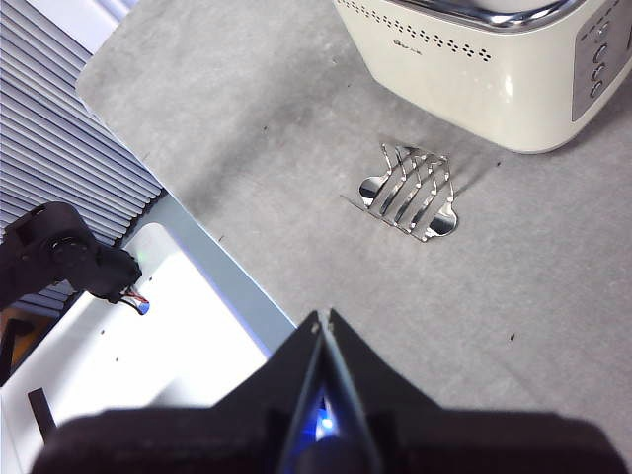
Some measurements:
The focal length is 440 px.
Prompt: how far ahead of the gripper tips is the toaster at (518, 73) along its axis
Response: 22.3 cm

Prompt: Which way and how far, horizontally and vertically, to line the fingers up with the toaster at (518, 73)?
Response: right by 13.4 cm, up by 6.5 cm

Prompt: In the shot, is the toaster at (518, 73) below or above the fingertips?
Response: above

